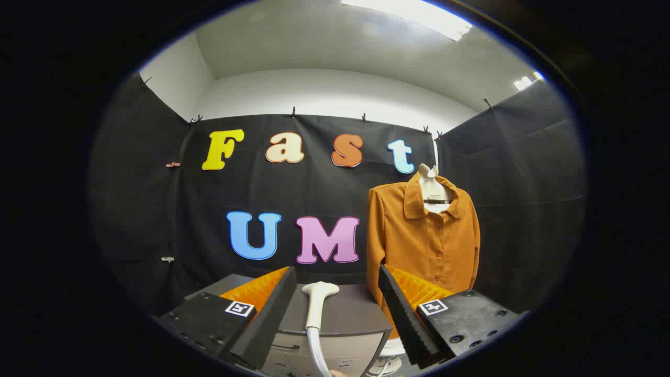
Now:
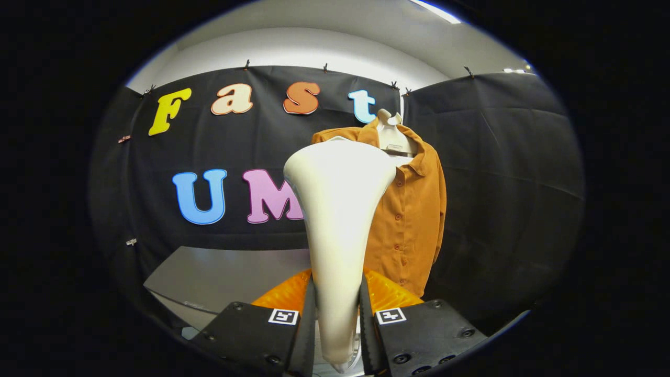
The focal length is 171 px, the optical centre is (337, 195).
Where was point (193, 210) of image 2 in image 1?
[245, 245]
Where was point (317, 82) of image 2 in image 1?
[359, 134]
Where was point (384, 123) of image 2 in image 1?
[424, 176]
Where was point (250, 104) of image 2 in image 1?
[302, 155]
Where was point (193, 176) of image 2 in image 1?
[249, 216]
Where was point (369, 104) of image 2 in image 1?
[407, 154]
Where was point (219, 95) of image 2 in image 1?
[272, 142]
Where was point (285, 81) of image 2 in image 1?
[331, 133]
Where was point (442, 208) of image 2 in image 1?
[476, 243]
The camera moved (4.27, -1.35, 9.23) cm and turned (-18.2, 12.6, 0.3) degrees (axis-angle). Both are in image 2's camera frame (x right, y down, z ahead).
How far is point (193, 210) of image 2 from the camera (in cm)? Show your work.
Match in image 1: (245, 245)
Lens distortion: too large to triangulate
Depth ≈ 63.9 cm
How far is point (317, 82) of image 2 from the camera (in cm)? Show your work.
Match in image 1: (359, 134)
Lens distortion: too large to triangulate
Depth ≈ 80.6 cm
